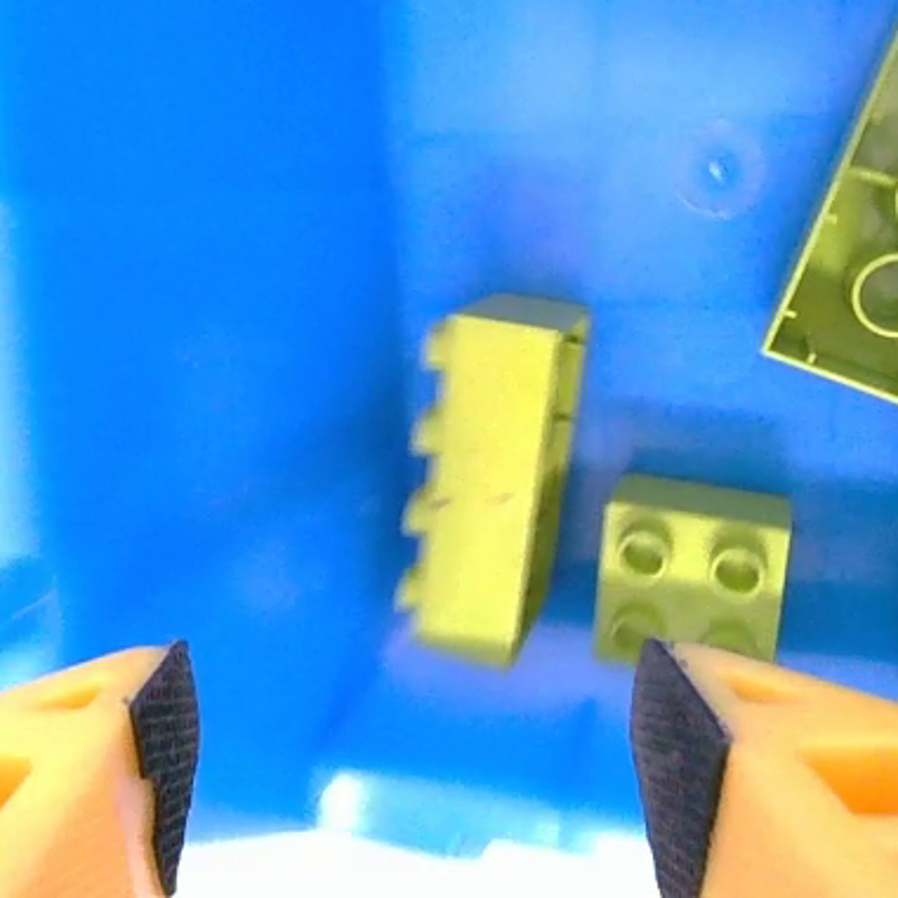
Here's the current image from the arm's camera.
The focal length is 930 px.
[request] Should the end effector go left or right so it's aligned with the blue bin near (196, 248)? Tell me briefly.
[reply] Looks like left.
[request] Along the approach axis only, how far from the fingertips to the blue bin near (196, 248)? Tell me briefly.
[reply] About 5.1 cm.
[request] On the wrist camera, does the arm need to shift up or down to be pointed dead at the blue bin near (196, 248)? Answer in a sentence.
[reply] The answer is up.
